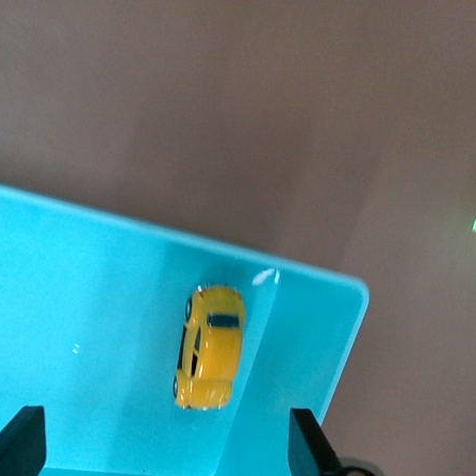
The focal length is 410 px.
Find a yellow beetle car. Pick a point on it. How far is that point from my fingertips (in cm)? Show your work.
Where the fingertips would meet: pixel (169, 416), depth ≈ 16.4 cm
Yellow beetle car: pixel (211, 343), depth ≈ 30.3 cm
Forward = object depth − fingertip depth = 30.3 − 16.4 = 13.9 cm
Right of the fingertips ≈ 2.2 cm
Down from the fingertips ≈ -0.1 cm
Total distance = √(forward² + right² + down²) = √(13.9² + 2.2² + (-0.1)²) = 14.1 cm
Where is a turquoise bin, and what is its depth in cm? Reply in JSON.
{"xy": [1, 298], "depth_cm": 30.3}
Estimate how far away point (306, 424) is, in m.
0.135
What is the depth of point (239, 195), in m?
0.329
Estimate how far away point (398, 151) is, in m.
0.354
